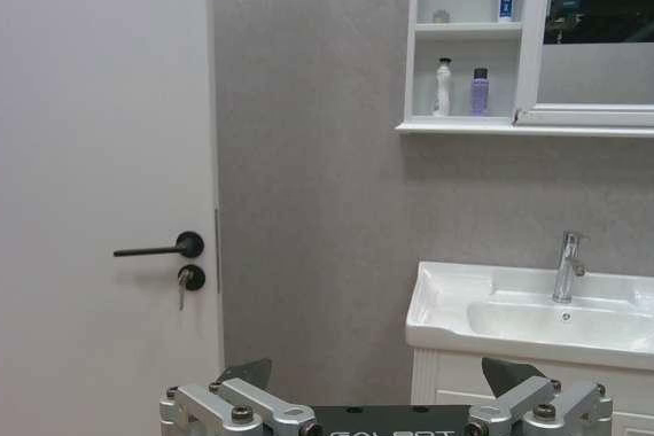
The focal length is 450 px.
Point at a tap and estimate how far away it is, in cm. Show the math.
Location: (573, 267)
Endpoints: (565, 303), (578, 234)
Apparent size = √((578 - 565)² + (303 - 234)²) = 70 px
True size ≈ 19.5 cm
Distance from the camera = focal length · true size / apparent size = 450 · 19.5 / 70 = 125.4 cm
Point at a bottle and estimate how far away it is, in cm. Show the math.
Location: (481, 84)
Endpoints: (478, 115), (481, 68)
Apparent size = √((481 - 478)² + (115 - 68)²) = 47 px
True size ≈ 11.9 cm
Distance from the camera = focal length · true size / apparent size = 450 · 11.9 / 47 = 113.9 cm
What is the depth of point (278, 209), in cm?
141.7
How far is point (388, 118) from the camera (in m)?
1.30
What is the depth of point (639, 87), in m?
1.10
